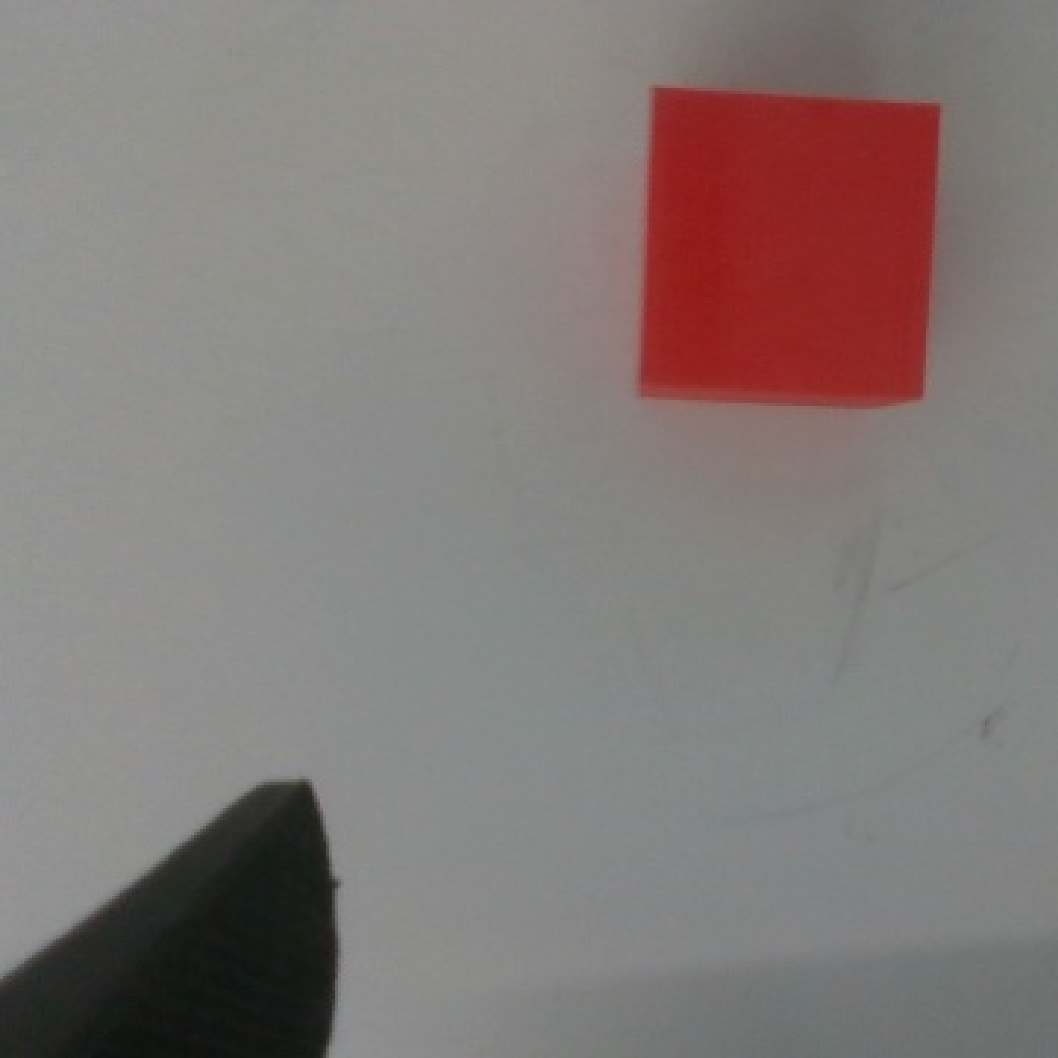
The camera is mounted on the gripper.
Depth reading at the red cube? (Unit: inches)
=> ~8.5 inches
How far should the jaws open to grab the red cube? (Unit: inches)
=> ~1.9 inches
